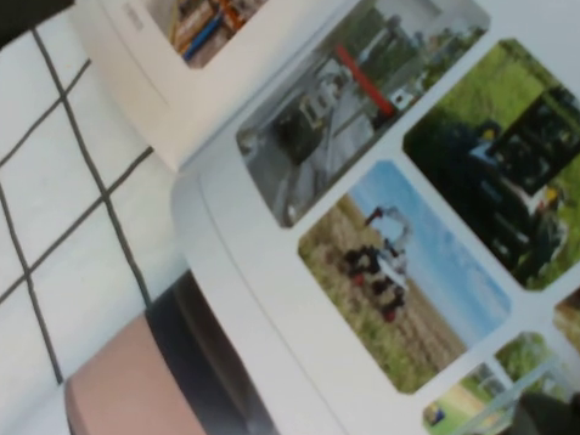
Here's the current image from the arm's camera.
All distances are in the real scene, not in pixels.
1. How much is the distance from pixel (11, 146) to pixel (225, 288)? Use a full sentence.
The actual distance between pixel (11, 146) and pixel (225, 288) is close to 173mm.
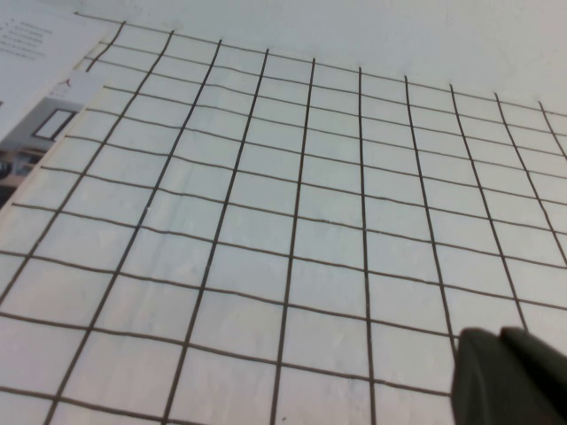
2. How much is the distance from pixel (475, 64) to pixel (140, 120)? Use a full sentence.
The actual distance between pixel (475, 64) and pixel (140, 120) is close to 358mm.
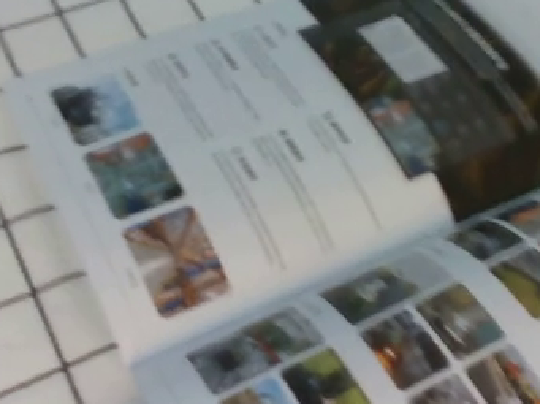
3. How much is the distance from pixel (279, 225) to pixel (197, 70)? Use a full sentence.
The actual distance between pixel (279, 225) and pixel (197, 70) is close to 135mm.
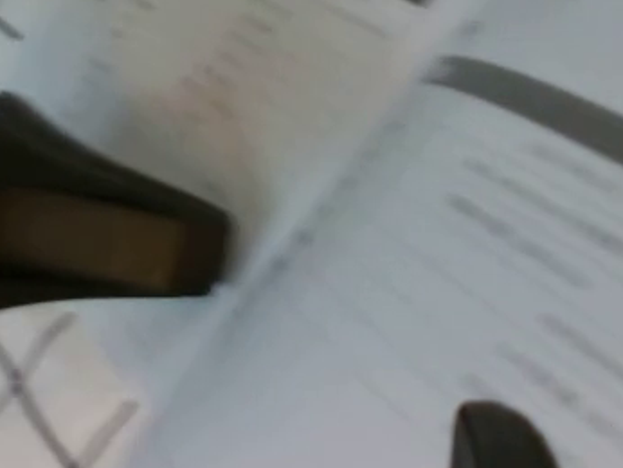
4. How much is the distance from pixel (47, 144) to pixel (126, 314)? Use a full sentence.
The actual distance between pixel (47, 144) and pixel (126, 314) is close to 75mm.
